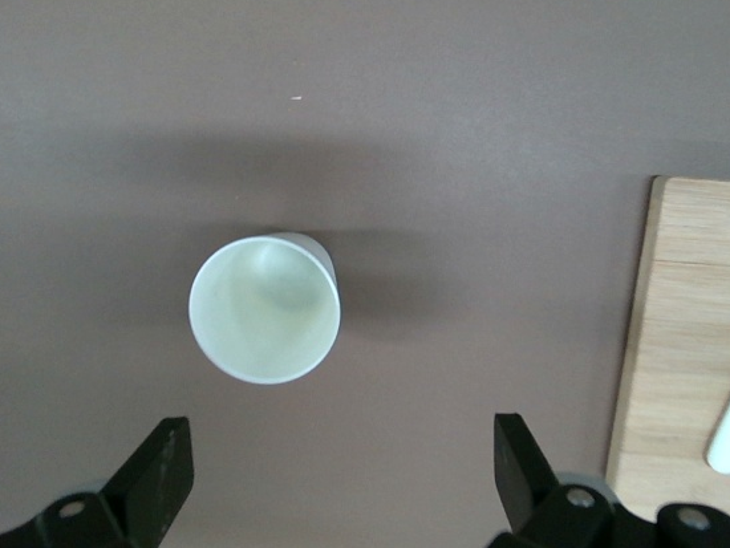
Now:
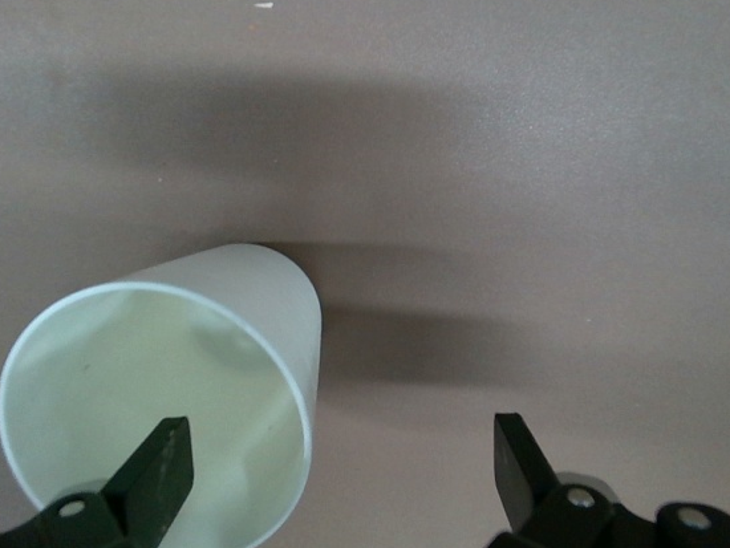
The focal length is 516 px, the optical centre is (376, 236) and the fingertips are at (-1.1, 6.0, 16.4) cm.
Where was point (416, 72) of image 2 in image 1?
[388, 132]
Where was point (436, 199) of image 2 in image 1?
[405, 204]
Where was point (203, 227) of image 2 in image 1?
[257, 223]
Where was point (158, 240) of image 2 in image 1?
[231, 233]
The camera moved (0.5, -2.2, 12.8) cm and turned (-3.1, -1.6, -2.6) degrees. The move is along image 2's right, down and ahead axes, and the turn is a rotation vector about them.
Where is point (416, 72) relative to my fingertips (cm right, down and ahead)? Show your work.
In image 1: (388, 132)
Lens distortion: small
Without the rotation = (388, 132) rotated by (3.1, 1.6, 2.6) degrees = (408, 103)
Disparity in y = 103 - 72 = 31 px
Pixels from centre = 103 - 236 = -133 px
Depth = (focal length * move down - pixels from centre * move ahead) / disparity = (516 * (-2.2) - (-133) * 12.8) / 31 = (-1135.2 - (-1702.4)) / 31 = 567.2 / 31 = 18.3 cm
Right of the camera = (x - centre x) * depth / focal length = (416 - 376) * 18.3 / 516 = 1.4 cm
Down from the camera = (y - centre y) * depth / focal length = (72 - 236) * 18.3 / 516 = -5.8 cm
From the fingertips = (right, down, depth) - fingertips = (1.4, -5.8, 18.3) - (-1.1, 6.0, 16.4) = (2.5, -11.8, 1.9) cm
Would the fingertips close on that exact spot? no
